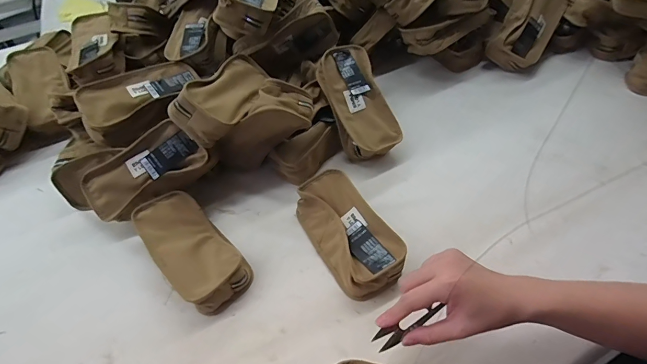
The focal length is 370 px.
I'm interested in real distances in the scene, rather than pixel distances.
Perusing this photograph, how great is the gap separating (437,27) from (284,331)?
0.579 metres

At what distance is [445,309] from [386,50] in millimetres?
692

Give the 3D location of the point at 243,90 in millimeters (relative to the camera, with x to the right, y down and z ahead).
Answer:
(-124, -142, 576)

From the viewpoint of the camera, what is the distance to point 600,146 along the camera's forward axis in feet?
2.003

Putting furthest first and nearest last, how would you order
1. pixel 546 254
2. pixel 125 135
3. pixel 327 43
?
pixel 327 43 → pixel 125 135 → pixel 546 254

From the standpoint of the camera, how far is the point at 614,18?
704 mm

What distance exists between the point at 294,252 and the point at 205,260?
0.122 metres

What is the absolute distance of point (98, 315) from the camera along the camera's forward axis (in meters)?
0.487

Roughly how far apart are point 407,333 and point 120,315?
370 millimetres

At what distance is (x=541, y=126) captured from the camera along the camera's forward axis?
2.113ft

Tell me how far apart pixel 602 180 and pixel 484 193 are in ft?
0.603

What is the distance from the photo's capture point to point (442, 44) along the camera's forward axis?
0.688 meters

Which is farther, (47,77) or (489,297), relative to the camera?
(47,77)

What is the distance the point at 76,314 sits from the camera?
0.489 m

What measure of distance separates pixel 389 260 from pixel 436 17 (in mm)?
496

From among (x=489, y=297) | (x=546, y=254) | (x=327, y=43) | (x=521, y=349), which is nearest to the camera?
(x=489, y=297)

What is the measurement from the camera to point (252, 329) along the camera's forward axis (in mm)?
453

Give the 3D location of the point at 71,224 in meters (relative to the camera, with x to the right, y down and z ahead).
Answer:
(-0.399, 0.067, 0.585)

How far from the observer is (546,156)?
0.601m

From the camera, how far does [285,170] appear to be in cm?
59.7

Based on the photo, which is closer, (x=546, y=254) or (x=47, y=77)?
(x=546, y=254)

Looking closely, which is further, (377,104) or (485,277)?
(377,104)

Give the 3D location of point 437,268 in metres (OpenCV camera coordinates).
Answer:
(0.110, 0.084, 0.357)
